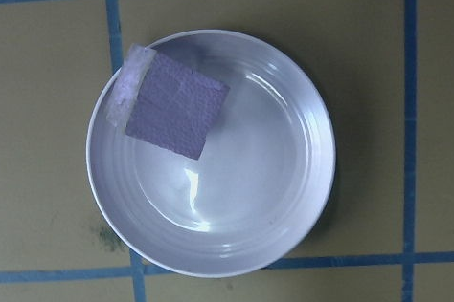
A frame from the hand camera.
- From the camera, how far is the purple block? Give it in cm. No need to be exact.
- 33 cm
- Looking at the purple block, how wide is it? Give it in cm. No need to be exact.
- 6 cm
